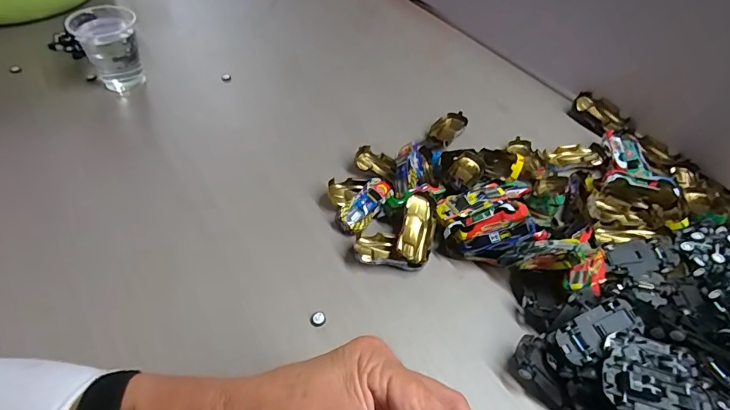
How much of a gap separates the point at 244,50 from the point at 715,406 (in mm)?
593

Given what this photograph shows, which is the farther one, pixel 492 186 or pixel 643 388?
pixel 492 186

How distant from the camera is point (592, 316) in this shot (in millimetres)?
306

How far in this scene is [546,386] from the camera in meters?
0.30

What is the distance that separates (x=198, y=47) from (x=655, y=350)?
594 mm

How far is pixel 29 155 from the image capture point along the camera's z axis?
448 mm

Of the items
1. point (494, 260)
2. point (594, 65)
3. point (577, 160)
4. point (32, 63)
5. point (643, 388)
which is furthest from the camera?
point (594, 65)

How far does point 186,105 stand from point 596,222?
0.45 meters

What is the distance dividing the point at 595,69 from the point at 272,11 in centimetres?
88.5

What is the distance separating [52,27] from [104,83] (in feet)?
0.47

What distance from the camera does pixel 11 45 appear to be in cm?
53.8

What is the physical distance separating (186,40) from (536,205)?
1.622ft

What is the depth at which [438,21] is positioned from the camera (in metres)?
0.63

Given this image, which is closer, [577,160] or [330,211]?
[330,211]

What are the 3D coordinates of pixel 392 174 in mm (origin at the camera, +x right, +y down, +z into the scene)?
(27, -31, 435)

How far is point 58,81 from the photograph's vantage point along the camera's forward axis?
1.669 feet

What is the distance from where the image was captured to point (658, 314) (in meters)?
0.32

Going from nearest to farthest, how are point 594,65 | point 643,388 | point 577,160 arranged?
point 643,388, point 577,160, point 594,65

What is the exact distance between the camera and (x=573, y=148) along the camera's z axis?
470 mm

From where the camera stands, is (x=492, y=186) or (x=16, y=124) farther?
(x=16, y=124)

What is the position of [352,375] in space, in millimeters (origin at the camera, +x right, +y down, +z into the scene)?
(-6, 81, 203)

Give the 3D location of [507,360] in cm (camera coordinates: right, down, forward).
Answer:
(10.6, 11.6, 32.2)

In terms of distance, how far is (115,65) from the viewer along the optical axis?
494 millimetres
